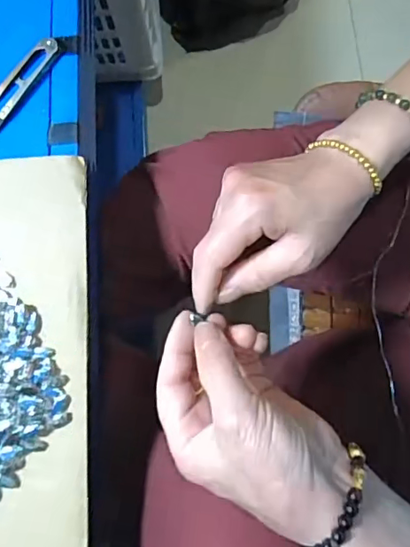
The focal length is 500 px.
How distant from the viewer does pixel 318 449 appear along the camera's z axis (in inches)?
10.68

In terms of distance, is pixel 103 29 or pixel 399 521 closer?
pixel 399 521

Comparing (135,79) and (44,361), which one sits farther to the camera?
(135,79)

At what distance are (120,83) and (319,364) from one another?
0.639m

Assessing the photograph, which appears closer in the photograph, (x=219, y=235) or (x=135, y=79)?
(x=219, y=235)

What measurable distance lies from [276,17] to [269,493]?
970 mm

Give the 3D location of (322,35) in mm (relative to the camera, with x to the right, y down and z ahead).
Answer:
(345, -695, 1335)

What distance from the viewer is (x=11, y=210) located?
34.8 cm

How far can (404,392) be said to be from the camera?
1.465 feet

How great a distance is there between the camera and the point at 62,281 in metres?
0.350

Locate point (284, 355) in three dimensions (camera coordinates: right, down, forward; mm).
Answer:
(77, 70, 507)

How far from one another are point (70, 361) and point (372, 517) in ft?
0.632

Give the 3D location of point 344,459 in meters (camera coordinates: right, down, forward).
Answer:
(0.071, 0.089, 0.281)

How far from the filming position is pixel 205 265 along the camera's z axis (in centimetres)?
27.9

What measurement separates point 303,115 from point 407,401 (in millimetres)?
279

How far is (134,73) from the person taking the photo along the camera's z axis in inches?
33.94

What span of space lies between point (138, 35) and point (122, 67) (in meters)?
0.111

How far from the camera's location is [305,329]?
535mm

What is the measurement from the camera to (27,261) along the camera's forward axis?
34.9 centimetres

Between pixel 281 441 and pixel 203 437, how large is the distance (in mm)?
45

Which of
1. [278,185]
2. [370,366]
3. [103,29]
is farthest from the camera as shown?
[103,29]

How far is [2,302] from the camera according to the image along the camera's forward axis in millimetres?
344

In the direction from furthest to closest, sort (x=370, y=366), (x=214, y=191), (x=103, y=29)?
(x=103, y=29) → (x=370, y=366) → (x=214, y=191)
